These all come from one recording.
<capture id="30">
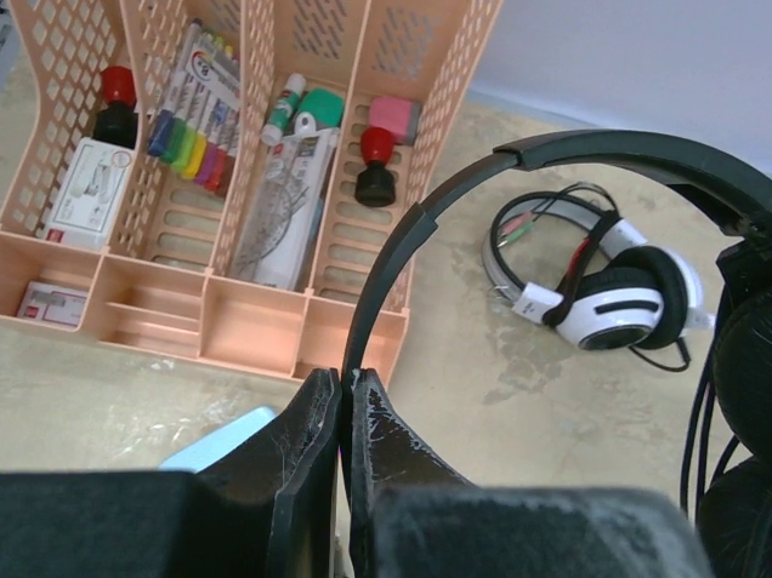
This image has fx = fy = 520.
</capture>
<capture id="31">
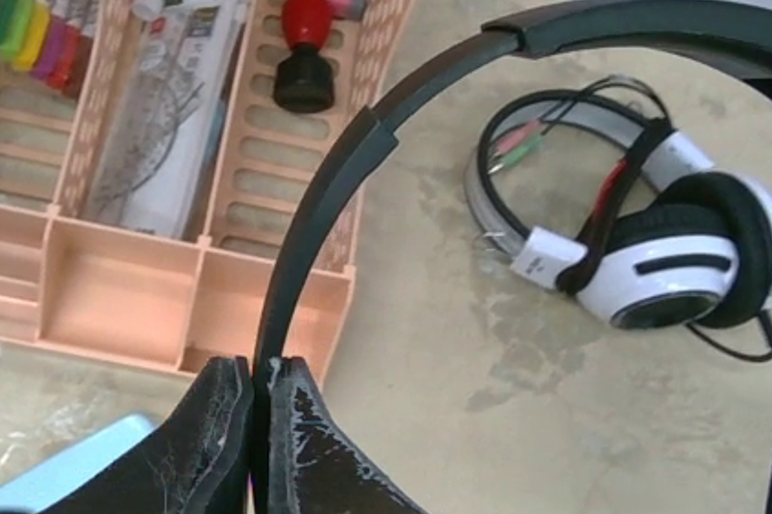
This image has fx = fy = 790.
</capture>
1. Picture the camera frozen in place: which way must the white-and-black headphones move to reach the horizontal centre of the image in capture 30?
left
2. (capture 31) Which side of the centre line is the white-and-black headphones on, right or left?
right
